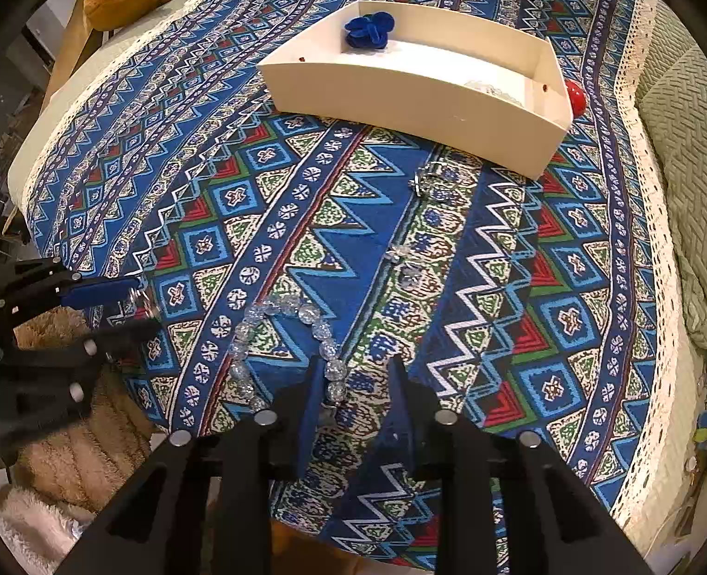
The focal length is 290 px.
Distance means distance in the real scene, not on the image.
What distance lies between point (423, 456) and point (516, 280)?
0.339 feet

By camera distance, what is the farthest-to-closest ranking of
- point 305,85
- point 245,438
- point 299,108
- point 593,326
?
point 299,108 > point 305,85 > point 593,326 > point 245,438

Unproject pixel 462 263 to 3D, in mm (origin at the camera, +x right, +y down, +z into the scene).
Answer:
(55, -12, 135)

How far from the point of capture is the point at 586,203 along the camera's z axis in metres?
0.141

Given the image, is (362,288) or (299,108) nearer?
(362,288)

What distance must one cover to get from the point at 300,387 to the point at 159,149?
26.0cm

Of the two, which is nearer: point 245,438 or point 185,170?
point 245,438

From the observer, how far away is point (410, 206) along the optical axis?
0.490 feet

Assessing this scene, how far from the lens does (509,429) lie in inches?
4.19

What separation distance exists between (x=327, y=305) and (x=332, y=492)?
0.300 ft

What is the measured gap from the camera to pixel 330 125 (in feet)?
0.586

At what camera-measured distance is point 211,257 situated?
15.2 cm

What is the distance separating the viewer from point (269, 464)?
6.0 cm

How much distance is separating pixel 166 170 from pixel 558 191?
29.5cm

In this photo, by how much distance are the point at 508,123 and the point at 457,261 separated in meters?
0.085

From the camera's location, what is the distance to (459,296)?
0.428 feet

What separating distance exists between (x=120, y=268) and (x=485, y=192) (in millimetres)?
256

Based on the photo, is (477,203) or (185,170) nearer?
(477,203)

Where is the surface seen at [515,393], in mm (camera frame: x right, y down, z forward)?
(76, 49, 112)

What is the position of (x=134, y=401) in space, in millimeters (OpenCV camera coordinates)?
(-149, 76, 140)

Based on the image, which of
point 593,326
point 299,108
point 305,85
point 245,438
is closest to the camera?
point 245,438

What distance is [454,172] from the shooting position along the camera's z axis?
15.5 cm

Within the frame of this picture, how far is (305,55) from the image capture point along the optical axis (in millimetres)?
175
